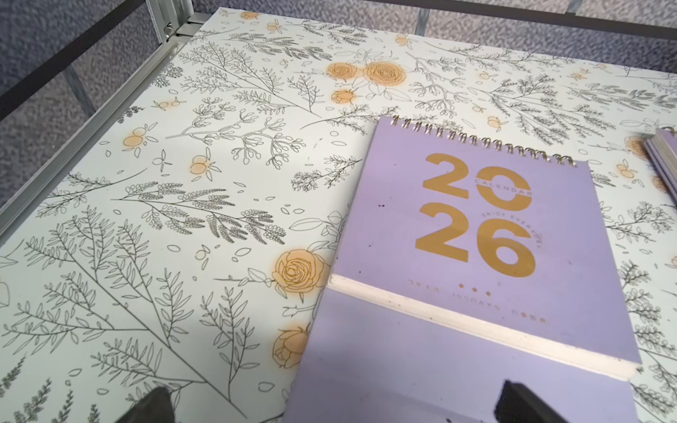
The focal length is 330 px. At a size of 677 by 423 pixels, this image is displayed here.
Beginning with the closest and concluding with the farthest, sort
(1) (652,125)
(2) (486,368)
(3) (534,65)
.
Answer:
1. (2) (486,368)
2. (1) (652,125)
3. (3) (534,65)

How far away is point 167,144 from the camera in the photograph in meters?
0.248

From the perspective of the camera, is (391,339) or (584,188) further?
(584,188)

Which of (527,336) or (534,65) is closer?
(527,336)

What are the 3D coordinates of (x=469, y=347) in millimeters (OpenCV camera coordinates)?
(64, 62, 166)

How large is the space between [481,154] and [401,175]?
6.4 cm

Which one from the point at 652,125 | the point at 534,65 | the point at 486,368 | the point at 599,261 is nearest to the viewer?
the point at 486,368

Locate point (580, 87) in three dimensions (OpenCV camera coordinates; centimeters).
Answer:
(23.8, -11.5, 33.3)

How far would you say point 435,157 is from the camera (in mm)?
236

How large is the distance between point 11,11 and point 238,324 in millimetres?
283

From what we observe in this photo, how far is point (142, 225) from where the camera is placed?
0.669ft

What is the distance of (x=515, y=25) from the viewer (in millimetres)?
366

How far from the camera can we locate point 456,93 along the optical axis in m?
0.312

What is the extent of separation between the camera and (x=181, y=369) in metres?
0.158

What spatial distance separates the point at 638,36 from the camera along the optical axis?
36.6cm

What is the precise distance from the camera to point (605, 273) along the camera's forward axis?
185mm

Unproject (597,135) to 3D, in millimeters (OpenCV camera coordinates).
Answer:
(218, -60, 285)

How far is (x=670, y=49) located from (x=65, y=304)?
1.914 feet

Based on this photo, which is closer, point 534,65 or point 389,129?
point 389,129

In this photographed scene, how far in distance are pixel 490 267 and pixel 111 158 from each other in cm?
26.0

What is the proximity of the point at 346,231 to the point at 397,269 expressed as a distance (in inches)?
1.35

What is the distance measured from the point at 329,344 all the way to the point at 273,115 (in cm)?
18.0

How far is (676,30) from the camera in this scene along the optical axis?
35.8cm
